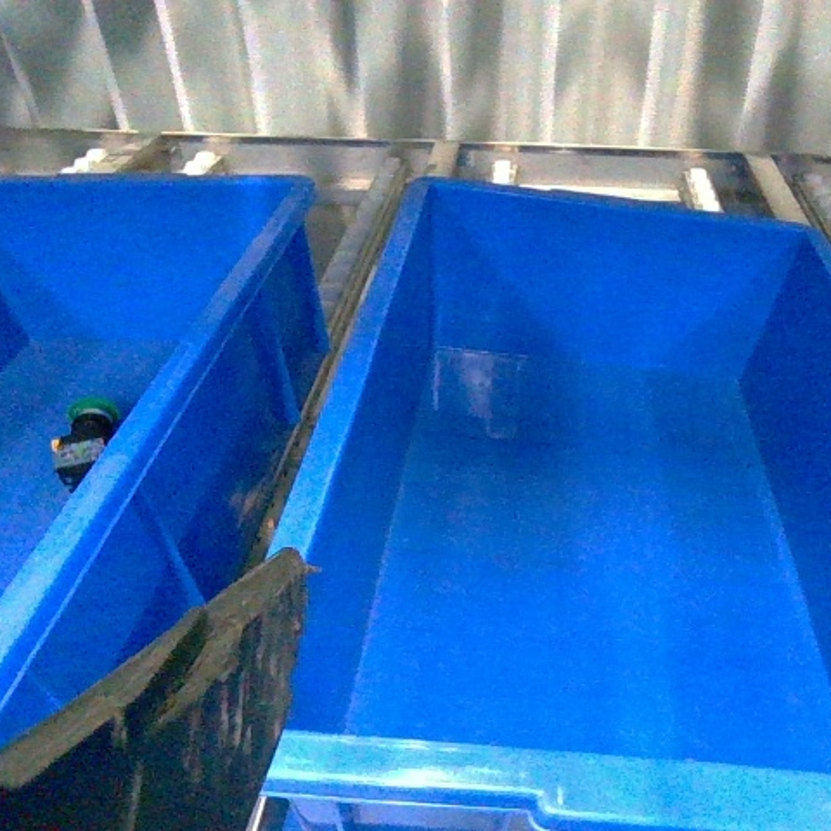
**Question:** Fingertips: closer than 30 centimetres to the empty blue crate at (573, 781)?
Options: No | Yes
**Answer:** Yes

